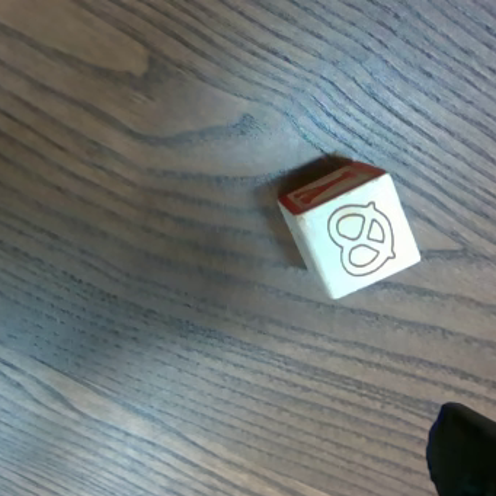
Estimate how far from the lens the cube is.
(A) 9.0 cm
(B) 13.9 cm
(C) 21.4 cm
(D) 5.8 cm
Answer:
B
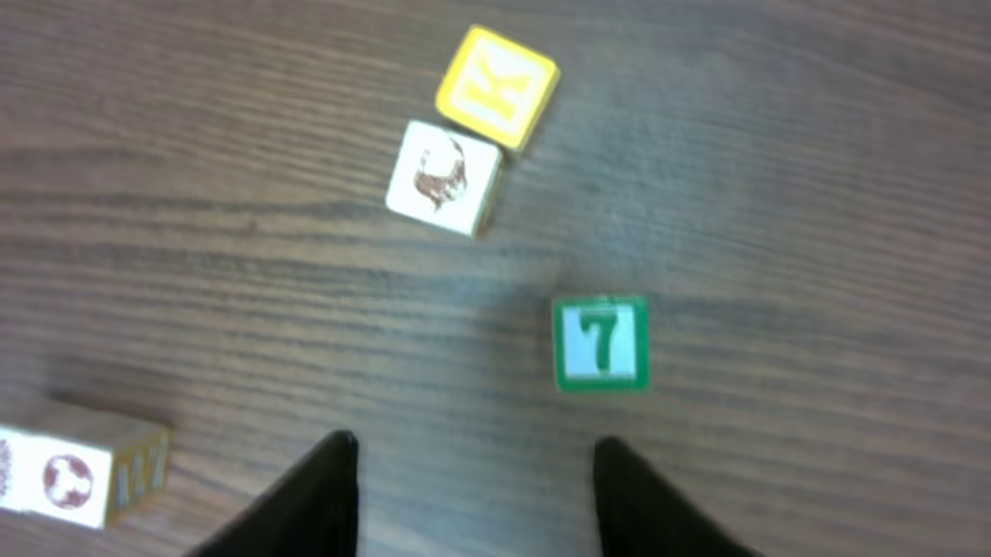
Estimate how far from the lens the pale wooden cube seen at (x=442, y=187) is.
(A) 5.7 cm
(B) 9.6 cm
(C) 16.0 cm
(D) 26.6 cm
Answer:
C
